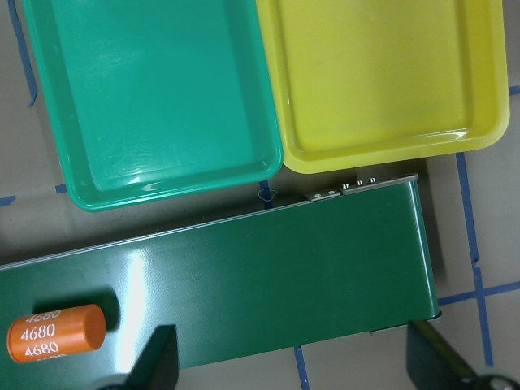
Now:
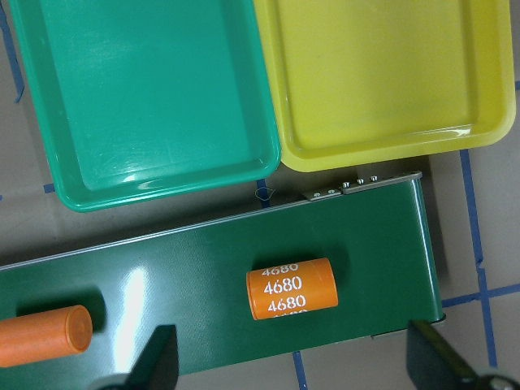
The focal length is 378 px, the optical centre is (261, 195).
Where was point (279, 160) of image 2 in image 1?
[282, 162]
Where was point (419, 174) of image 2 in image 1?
[416, 176]
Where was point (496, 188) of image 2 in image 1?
[491, 189]
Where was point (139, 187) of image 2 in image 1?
[147, 188]
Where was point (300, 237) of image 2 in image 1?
[301, 236]
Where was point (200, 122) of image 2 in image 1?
[205, 125]
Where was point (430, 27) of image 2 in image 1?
[427, 34]
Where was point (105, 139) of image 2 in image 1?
[114, 142]
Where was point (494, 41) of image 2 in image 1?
[489, 48]
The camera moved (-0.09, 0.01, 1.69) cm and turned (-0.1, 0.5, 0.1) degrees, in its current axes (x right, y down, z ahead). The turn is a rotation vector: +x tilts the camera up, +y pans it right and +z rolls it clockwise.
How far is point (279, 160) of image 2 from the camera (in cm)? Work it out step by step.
In image 1: (282, 162)
Lens distortion: small
Corrected for the turn = (282, 162) rotated by (0.1, -0.5, -0.1) degrees = (279, 161)
Disparity in y = 161 − 160 = 1 px, too small to triangulate
Estimated depth ≈ 40.4 cm
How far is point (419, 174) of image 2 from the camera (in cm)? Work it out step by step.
In image 1: (416, 176)
Lens distortion: small
Corrected for the turn = (416, 176) rotated by (0.1, -0.5, -0.1) degrees = (412, 175)
Disparity in x = 412 − 419 = -7 px, too small to triangulate
Estimated depth ≈ 37.2 cm
